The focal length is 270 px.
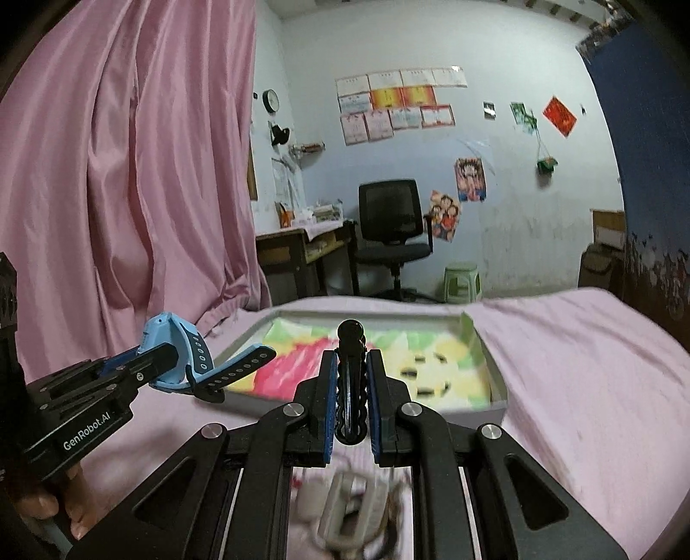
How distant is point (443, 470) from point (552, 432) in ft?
0.750

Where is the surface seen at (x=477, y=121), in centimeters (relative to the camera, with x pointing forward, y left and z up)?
(167.8, -108.7, 140.8)

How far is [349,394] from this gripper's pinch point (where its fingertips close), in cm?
3.1

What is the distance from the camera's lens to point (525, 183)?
1.726 meters

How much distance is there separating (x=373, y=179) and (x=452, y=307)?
1721 millimetres

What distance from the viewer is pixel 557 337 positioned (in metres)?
0.330

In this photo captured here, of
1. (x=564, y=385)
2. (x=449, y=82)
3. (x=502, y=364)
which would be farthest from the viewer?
(x=449, y=82)

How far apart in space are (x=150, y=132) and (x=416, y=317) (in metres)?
1.009

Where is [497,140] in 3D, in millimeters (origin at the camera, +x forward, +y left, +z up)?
(1684, -1253, 1254)

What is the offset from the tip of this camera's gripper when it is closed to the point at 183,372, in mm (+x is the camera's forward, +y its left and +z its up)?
(14, 108, -17)

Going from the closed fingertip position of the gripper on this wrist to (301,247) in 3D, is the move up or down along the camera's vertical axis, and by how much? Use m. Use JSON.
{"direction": "up", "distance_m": 0.214}

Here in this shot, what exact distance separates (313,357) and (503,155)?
225.3 cm

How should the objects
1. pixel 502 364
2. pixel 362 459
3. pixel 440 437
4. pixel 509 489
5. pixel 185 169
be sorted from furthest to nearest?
pixel 185 169 → pixel 502 364 → pixel 362 459 → pixel 440 437 → pixel 509 489

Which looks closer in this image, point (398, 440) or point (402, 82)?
point (398, 440)

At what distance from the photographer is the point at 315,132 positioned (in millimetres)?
1995

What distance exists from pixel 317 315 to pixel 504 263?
2043mm

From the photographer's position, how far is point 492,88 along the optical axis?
1.538 metres

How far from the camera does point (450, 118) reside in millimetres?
1728

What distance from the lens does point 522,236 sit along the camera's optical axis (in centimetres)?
185.7

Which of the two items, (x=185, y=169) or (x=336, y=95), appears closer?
(x=185, y=169)

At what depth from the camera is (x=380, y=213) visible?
6.174ft

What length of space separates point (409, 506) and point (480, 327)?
1.200ft

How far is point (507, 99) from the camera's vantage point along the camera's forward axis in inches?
60.27

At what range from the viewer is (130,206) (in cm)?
47.5

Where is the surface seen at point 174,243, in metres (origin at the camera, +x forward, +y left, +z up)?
(0.761, 0.590, 0.162)

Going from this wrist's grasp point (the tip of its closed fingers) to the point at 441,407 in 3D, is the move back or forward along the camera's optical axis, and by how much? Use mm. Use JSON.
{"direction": "forward", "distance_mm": 125}

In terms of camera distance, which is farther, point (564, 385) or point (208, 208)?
point (208, 208)
